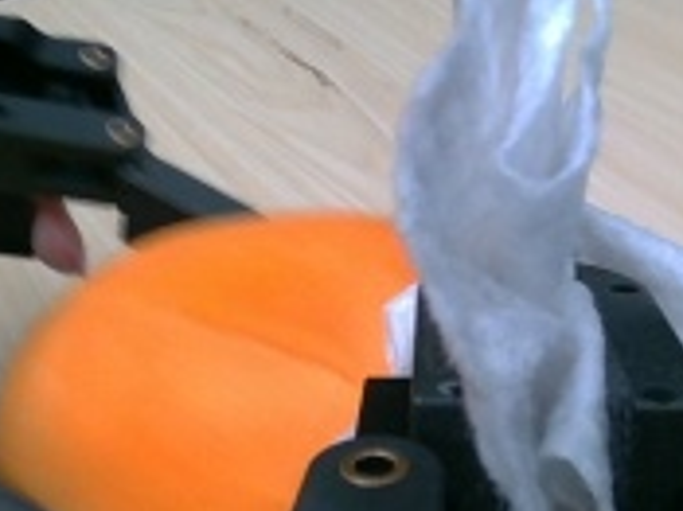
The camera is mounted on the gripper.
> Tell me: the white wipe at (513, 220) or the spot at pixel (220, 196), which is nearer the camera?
white wipe at (513, 220)
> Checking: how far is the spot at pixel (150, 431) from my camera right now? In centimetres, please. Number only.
12.4
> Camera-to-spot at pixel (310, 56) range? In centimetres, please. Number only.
43.0
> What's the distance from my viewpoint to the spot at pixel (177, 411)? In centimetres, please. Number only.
12.4
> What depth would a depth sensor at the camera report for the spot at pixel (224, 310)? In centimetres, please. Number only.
13.5
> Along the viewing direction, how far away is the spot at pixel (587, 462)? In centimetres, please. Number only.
7.5
